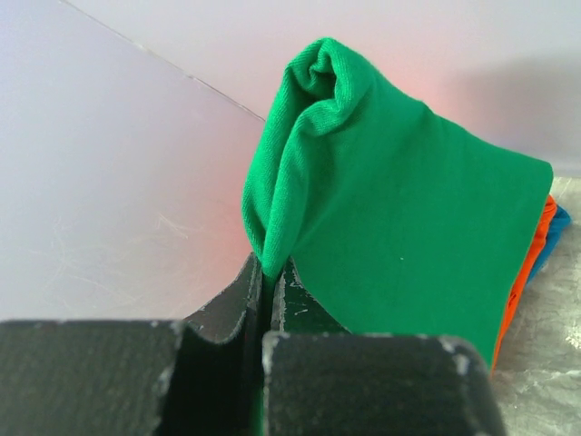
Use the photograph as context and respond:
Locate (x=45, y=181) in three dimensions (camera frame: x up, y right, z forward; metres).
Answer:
(0.034, -0.211, 0.305)

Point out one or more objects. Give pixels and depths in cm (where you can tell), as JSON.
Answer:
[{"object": "orange t-shirt", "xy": [521, 272]}, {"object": "bright green t-shirt", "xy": [390, 228], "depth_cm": 15.9}, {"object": "blue t-shirt", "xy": [556, 232], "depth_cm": 30.8}]

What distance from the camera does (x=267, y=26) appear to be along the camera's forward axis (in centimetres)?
25.7

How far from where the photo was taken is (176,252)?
15.44 inches

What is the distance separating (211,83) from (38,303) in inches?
10.69

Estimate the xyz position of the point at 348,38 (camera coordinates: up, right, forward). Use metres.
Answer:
(0.125, 0.041, 0.243)

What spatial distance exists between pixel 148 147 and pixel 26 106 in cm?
10.3

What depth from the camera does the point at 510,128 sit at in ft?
0.94

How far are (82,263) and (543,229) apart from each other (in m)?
0.41

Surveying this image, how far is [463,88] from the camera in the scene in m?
0.26

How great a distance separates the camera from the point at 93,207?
0.33m

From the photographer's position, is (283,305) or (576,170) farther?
(576,170)

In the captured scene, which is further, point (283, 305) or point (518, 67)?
point (518, 67)

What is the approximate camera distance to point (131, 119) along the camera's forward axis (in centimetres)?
34.5

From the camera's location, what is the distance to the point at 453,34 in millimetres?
210

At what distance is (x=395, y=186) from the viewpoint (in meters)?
0.16

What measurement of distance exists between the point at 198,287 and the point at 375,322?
29.5 cm

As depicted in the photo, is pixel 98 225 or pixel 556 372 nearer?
pixel 556 372
